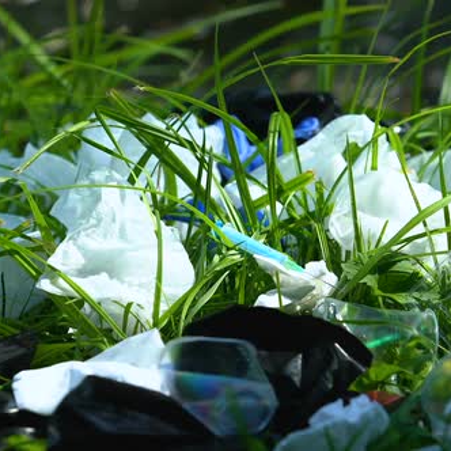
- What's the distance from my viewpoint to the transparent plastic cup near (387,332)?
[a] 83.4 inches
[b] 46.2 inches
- [b]
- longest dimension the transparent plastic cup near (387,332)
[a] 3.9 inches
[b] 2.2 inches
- [a]
